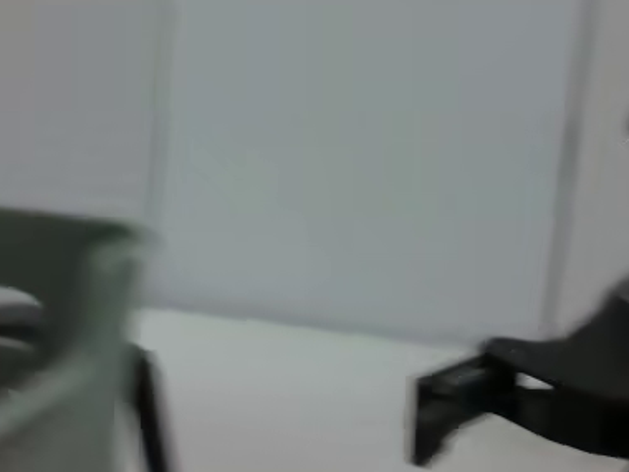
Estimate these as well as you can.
Of the two, point [429, 20] and point [290, 418], the one nearest the camera is point [290, 418].
The range from the camera to point [590, 40] is 87 centimetres.
Of point [118, 308] and point [211, 452], the shallower in depth is point [118, 308].
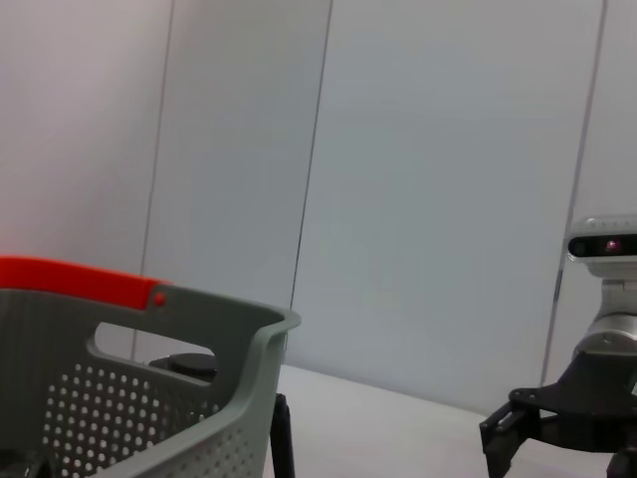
Of the two, point [337, 228] and the orange clip at [76, 279], the one nearest the camera is the orange clip at [76, 279].
The range from the camera to point [597, 372] is 49 centimetres.
Of point [431, 410] and point [101, 392], the shallower in depth is point [101, 392].
